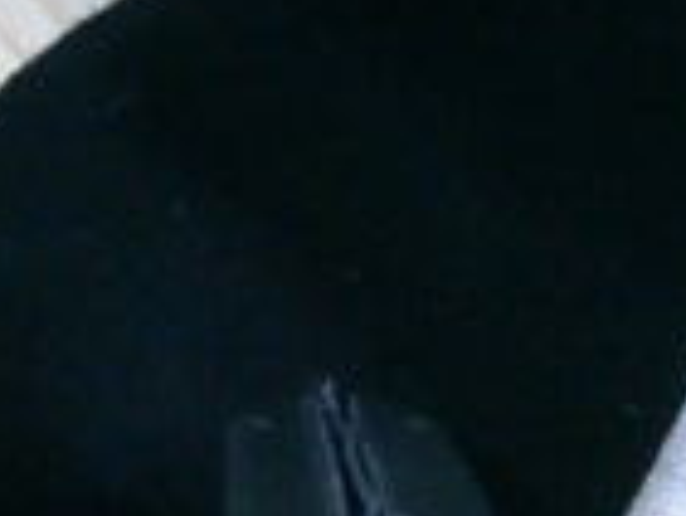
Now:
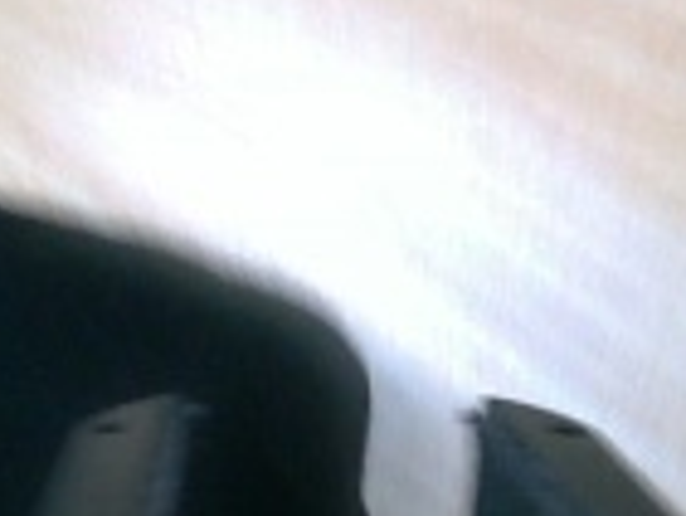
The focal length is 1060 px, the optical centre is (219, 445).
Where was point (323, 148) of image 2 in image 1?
out of view
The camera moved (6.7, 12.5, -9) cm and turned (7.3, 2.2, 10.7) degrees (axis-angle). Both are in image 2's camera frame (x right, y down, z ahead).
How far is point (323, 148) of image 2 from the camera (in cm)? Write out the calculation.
In image 1: out of view, so can't triangulate
Estimated depth: about 16.7 cm
